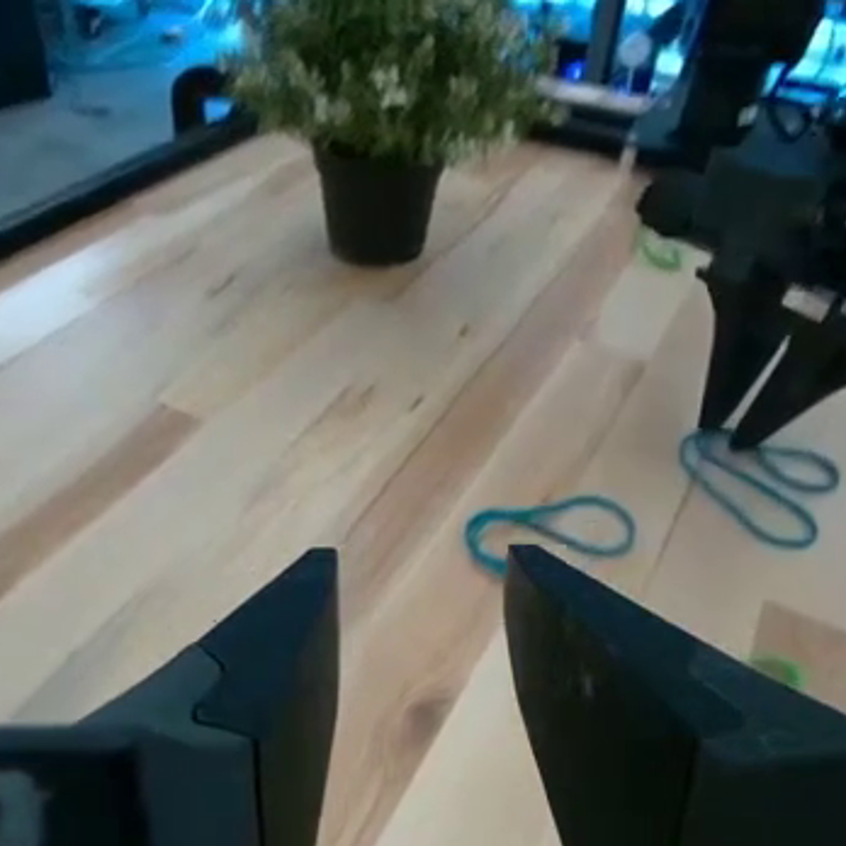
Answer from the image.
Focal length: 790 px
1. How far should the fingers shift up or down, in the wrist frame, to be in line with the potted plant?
Go 9.3 centimetres up.
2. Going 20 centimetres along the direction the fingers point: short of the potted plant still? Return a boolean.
true
